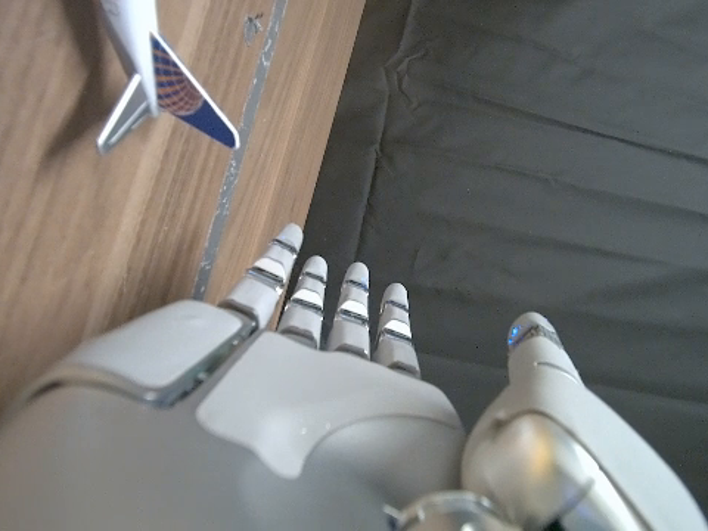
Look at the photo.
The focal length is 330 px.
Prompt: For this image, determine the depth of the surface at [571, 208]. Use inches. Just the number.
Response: 19.7

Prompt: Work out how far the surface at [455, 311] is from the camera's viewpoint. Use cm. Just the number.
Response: 49.8

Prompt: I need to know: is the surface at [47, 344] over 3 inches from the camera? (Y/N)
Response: Y

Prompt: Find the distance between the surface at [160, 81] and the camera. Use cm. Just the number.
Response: 12.0

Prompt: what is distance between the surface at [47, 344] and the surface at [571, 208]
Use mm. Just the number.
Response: 603

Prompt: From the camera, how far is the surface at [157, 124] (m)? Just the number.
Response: 0.156

